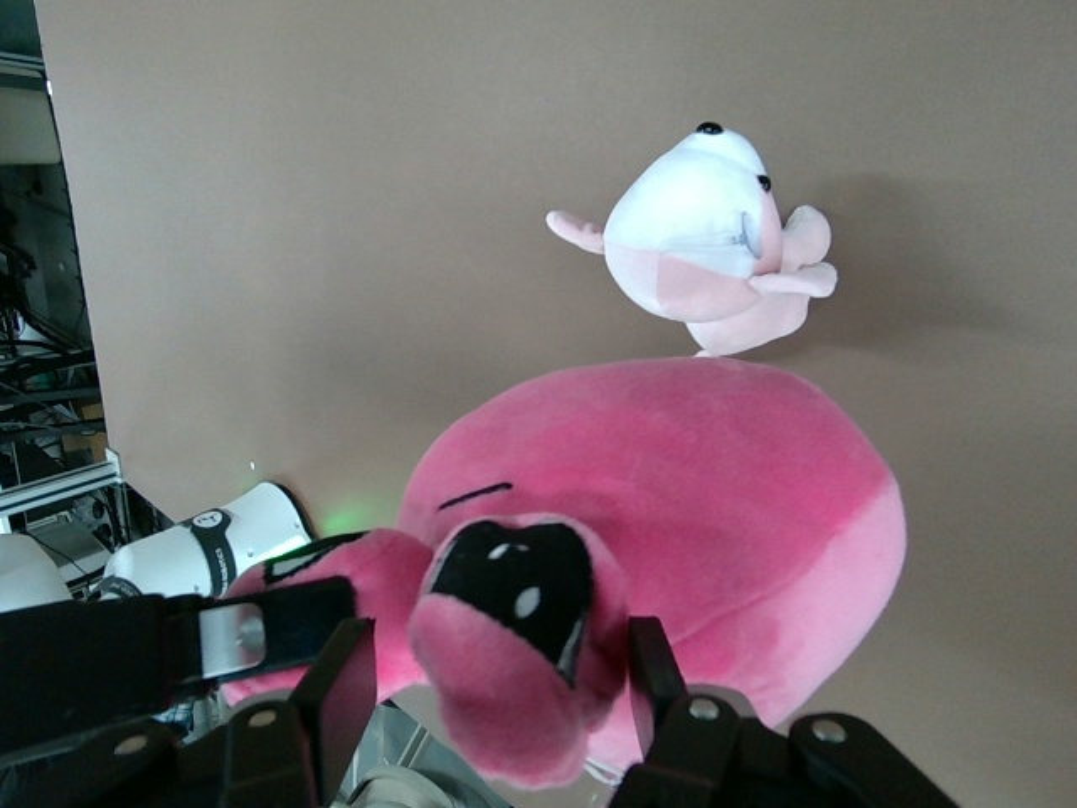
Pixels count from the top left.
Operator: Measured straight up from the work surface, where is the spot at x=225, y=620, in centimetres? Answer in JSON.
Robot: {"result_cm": 42.9}
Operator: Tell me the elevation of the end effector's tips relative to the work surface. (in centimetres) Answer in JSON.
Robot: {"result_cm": 40.2}
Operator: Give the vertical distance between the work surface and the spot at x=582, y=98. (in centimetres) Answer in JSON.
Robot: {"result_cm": 0.0}
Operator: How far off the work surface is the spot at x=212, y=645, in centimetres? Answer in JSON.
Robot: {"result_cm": 43.4}
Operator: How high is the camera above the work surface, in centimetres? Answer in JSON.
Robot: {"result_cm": 50.7}
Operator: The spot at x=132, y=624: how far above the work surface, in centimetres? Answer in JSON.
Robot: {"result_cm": 44.8}
